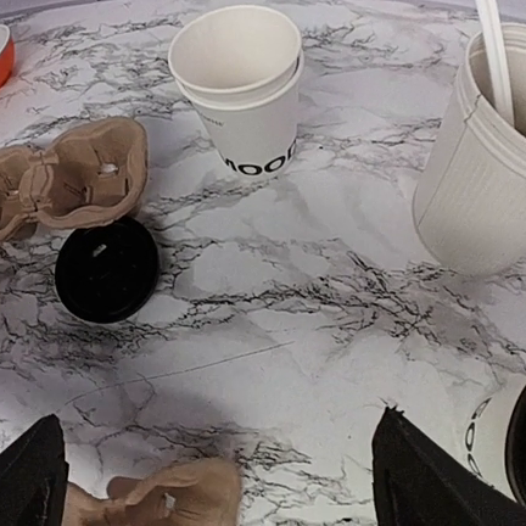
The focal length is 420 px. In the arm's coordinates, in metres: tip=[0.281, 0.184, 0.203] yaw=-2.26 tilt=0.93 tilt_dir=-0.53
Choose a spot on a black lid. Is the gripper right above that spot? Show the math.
Black lid: at (107, 269)
Going straight down, the gripper lands at: (275, 427)
Error right in the picture ≈ -0.131 m
Error up in the picture ≈ 0.126 m
Picture right, in the arm's axes = (cos(yaw), sin(yaw)) = (cos(-2.26), sin(-2.26)) = (-0.636, -0.772)
Picture up, in the arm's axes = (-sin(yaw), cos(yaw)) = (0.772, -0.636)
Move = error right * picture right + error up * picture up = -0.131 * (-0.636, -0.772) + 0.126 * (0.772, -0.636) = (0.181, 0.021) m
Target = tip + move = (0.281, 0.184) + (0.181, 0.021) = (0.462, 0.205) m
Distance to move = sqrt(0.181^2 + 0.021^2) = 0.182 m
Lined up (within 0.02 m)? 0.182 >= 0.02, so no
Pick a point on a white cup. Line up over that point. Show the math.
White cup: at (491, 194)
Going straight down, the gripper lands at: (275, 427)
Error right in the picture ≈ 0.137 m
Error up in the picture ≈ 0.109 m
Picture right, in the arm's axes = (cos(yaw), sin(yaw)) = (cos(-2.26), sin(-2.26)) = (-0.636, -0.772)
Picture up, in the arm's axes = (-sin(yaw), cos(yaw)) = (0.772, -0.636)
Move = error right * picture right + error up * picture up = 0.137 * (-0.636, -0.772) + 0.109 * (0.772, -0.636) = (-0.003, -0.175) m
Target = tip + move = (0.281, 0.184) + (-0.003, -0.175) = (0.278, 0.009) m
Distance to move = sqrt((-0.003)^2 + (-0.175)^2) = 0.175 m
Lined up to begin with (within 0.02 m)? 0.175 >= 0.02, so no
